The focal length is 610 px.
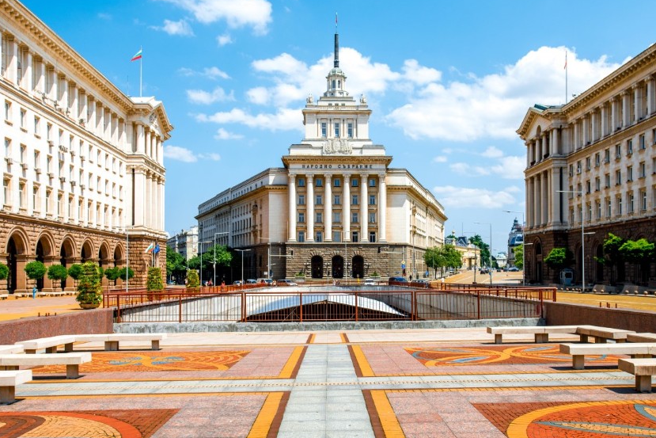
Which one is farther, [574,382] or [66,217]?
[66,217]

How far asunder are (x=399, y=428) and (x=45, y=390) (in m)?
7.12

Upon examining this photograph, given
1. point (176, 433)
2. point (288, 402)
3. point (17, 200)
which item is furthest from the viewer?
point (17, 200)

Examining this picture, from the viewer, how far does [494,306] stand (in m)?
31.2

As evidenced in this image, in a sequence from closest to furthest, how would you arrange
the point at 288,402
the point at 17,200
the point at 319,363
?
the point at 288,402
the point at 319,363
the point at 17,200

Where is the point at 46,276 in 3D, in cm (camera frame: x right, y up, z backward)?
(-2544, -528, -5531)

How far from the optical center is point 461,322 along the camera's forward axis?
24584 millimetres

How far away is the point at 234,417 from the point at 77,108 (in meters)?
64.4

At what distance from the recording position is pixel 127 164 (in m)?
80.9

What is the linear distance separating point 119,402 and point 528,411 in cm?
678

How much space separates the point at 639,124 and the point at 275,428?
62966 mm

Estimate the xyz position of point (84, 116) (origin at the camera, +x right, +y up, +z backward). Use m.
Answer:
(-26.42, 11.04, -67.63)

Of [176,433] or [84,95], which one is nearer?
[176,433]

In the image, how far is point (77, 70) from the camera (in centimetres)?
6544

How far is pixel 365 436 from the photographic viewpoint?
7.93m

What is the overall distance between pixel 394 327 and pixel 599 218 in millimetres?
54182

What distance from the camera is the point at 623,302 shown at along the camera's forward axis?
34.0 m

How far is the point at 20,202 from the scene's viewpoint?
171 ft

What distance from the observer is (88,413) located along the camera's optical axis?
30.9 ft

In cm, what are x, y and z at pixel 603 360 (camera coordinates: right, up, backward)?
(666, -343, -1445)

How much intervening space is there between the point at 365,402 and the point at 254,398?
6.46 feet

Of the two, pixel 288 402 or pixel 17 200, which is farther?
pixel 17 200

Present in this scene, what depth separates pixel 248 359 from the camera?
15460mm
